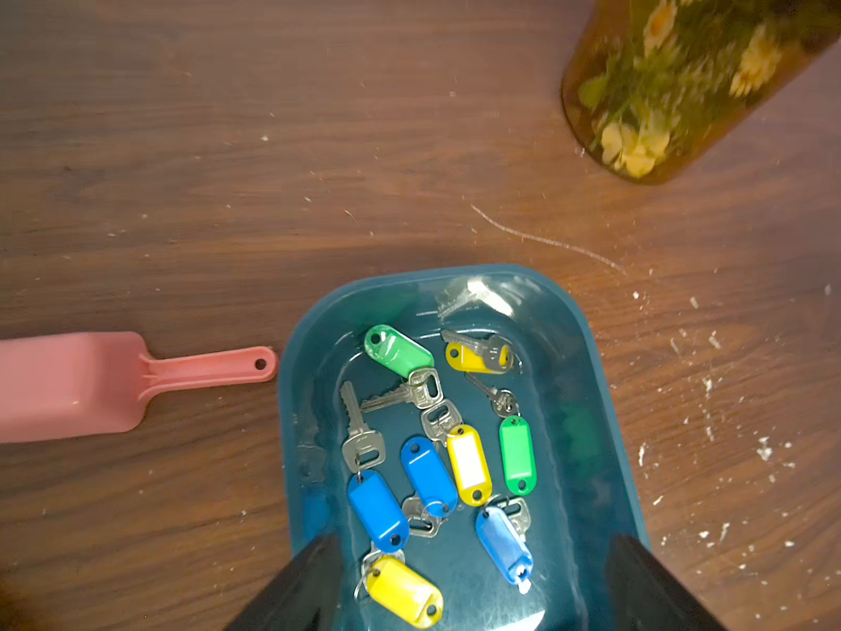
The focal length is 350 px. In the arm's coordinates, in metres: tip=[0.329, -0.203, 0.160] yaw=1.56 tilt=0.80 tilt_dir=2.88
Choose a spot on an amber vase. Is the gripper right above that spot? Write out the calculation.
Amber vase: pixel (674, 67)
Where the gripper would land: (412, 494)
Gap right in the picture: about 0.158 m
Gap up in the picture: about 0.262 m
Picture right, in the arm's axes = (cos(yaw), sin(yaw)) = (cos(1.56), sin(1.56)) = (0.011, 1.000)
Picture up, in the arm's axes = (-sin(yaw), cos(yaw)) = (-1.000, 0.011)
Move = gap right * picture right + gap up * picture up = 0.158 * (0.011, 1.000) + 0.262 * (-1.000, 0.011) = (-0.260, 0.161) m
Goal = tip + move = (0.329, -0.203) + (-0.260, 0.161) = (0.069, -0.042) m
Distance to move = sqrt((-0.260)^2 + 0.161^2) = 0.306 m
Lined up (within 0.02 m)? 0.306 >= 0.02, so no
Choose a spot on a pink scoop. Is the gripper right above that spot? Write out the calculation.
Pink scoop: pixel (75, 384)
Where the gripper would land: (412, 494)
Gap right in the picture: about -0.169 m
Gap up in the picture: about 0.053 m
Picture right, in the arm's axes = (cos(yaw), sin(yaw)) = (cos(1.56), sin(1.56)) = (0.011, 1.000)
Picture up, in the arm's axes = (-sin(yaw), cos(yaw)) = (-1.000, 0.011)
Move = gap right * picture right + gap up * picture up = -0.169 * (0.011, 1.000) + 0.053 * (-1.000, 0.011) = (-0.055, -0.168) m
Goal = tip + move = (0.329, -0.203) + (-0.055, -0.168) = (0.274, -0.371) m
Distance to move = sqrt((-0.055)^2 + (-0.168)^2) = 0.177 m
Lined up (within 0.02 m)? 0.177 >= 0.02, so no
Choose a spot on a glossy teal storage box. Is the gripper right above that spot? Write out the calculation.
Glossy teal storage box: pixel (485, 298)
Where the gripper would land: (412, 494)
Gap right in the picture: about 0.036 m
Gap up in the picture: about 0.109 m
Picture right, in the arm's axes = (cos(yaw), sin(yaw)) = (cos(1.56), sin(1.56)) = (0.011, 1.000)
Picture up, in the arm's axes = (-sin(yaw), cos(yaw)) = (-1.000, 0.011)
Move = gap right * picture right + gap up * picture up = 0.036 * (0.011, 1.000) + 0.109 * (-1.000, 0.011) = (-0.109, 0.037) m
Goal = tip + move = (0.329, -0.203) + (-0.109, 0.037) = (0.220, -0.166) m
Distance to move = sqrt((-0.109)^2 + 0.037^2) = 0.115 m
Lined up (within 0.02 m)? 0.115 >= 0.02, so no
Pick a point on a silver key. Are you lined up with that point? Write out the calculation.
Silver key: pixel (411, 390)
Where the gripper would land: (412, 494)
Gap right in the picture: about -0.004 m
Gap up in the picture: about 0.060 m
Picture right, in the arm's axes = (cos(yaw), sin(yaw)) = (cos(1.56), sin(1.56)) = (0.011, 1.000)
Picture up, in the arm's axes = (-sin(yaw), cos(yaw)) = (-1.000, 0.011)
Move = gap right * picture right + gap up * picture up = -0.004 * (0.011, 1.000) + 0.060 * (-1.000, 0.011) = (-0.060, -0.003) m
Goal = tip + move = (0.329, -0.203) + (-0.060, -0.003) = (0.269, -0.206) m
Distance to move = sqrt((-0.060)^2 + (-0.003)^2) = 0.060 m
Lined up (within 0.02 m)? 0.060 >= 0.02, so no
